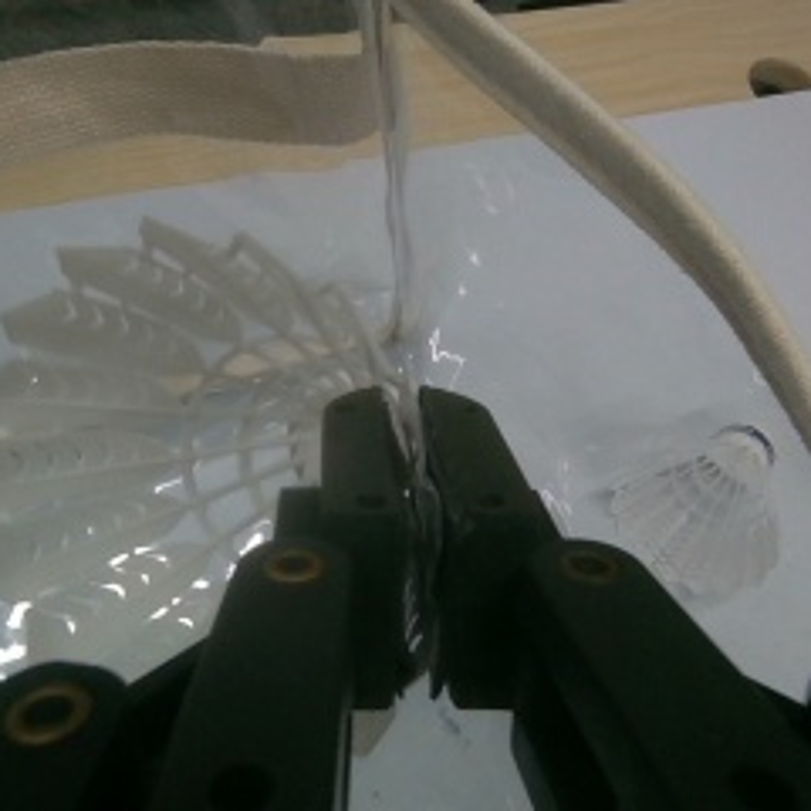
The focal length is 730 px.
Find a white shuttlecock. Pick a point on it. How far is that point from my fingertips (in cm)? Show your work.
Where the fingertips would meet: at (395, 448), depth ≈ 11.2 cm
White shuttlecock: at (694, 511), depth ≈ 31.3 cm
Forward = object depth − fingertip depth = 31.3 − 11.2 = 20.1 cm
Right of the fingertips ≈ 14.8 cm
Down from the fingertips ≈ 4.0 cm
Total distance = √(forward² + right² + down²) = √(20.1² + 14.8² + 4.0²) = 25.3 cm
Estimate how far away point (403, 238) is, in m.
0.341
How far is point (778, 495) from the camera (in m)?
0.323
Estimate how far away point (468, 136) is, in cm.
38.9
